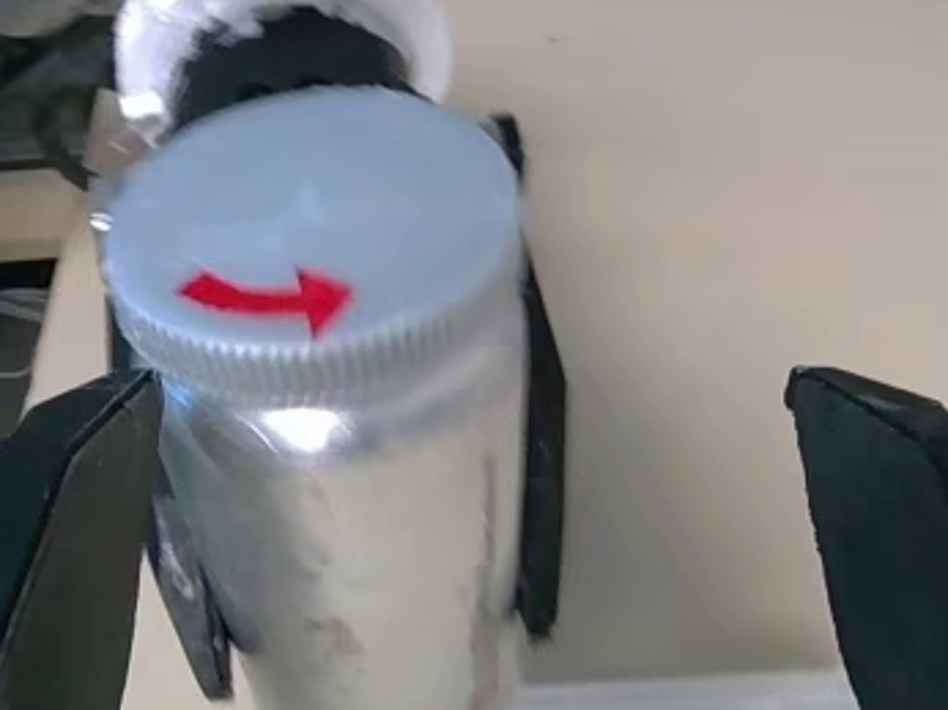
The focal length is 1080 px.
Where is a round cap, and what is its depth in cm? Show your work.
Location: (321, 237)
Opposite edges: (114, 295), (515, 195)
Apparent size = sqrt((515 - 114)^2 + (295 - 195)^2) = 413 px
Real size ≈ 5.2 cm
Distance from the camera = focal length * real size / apparent size = 1080 * 5.2 / 413 = 13.6 cm
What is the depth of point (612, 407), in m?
0.396
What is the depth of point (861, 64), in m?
0.548
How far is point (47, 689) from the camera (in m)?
0.091
